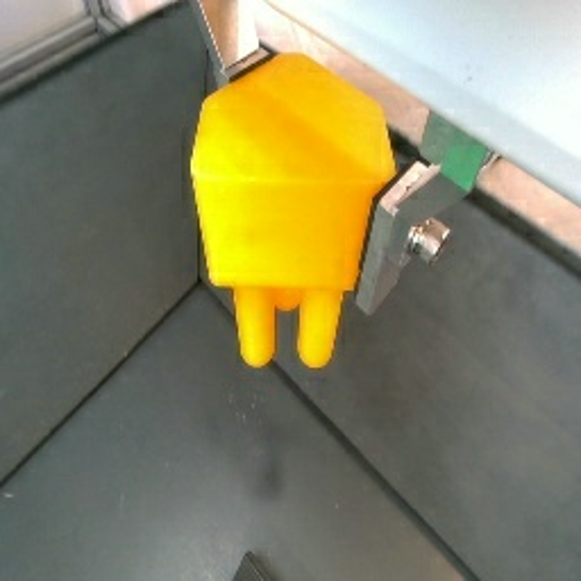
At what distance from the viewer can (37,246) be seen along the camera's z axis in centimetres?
33.6

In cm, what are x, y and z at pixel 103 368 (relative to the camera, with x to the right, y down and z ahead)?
(-19.3, 6.1, 37.7)

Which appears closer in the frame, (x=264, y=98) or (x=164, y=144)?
(x=264, y=98)

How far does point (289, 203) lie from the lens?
0.116m

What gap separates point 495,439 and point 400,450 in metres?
0.079

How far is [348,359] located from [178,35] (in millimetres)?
324

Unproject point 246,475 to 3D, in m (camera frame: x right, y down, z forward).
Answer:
(-0.036, 0.133, 0.345)

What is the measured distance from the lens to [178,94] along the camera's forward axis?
0.401m

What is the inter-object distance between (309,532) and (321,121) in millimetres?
289

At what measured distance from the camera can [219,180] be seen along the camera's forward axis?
114 mm

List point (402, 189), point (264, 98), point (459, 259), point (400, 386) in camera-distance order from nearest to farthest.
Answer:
point (402, 189) → point (264, 98) → point (459, 259) → point (400, 386)

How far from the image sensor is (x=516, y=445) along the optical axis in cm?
28.7

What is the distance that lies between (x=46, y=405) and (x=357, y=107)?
36.6 centimetres

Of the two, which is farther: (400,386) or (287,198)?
(400,386)

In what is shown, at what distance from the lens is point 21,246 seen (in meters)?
0.329

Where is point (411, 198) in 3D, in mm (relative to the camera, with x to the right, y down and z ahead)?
(37, -21, 103)

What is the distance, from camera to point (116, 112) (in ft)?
1.200

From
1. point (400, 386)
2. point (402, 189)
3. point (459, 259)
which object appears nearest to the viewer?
point (402, 189)

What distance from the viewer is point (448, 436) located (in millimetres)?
309

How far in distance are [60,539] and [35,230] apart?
21.5cm

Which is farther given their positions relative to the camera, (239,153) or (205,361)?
(205,361)

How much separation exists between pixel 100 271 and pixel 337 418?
0.269m

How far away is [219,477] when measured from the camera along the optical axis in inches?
13.52
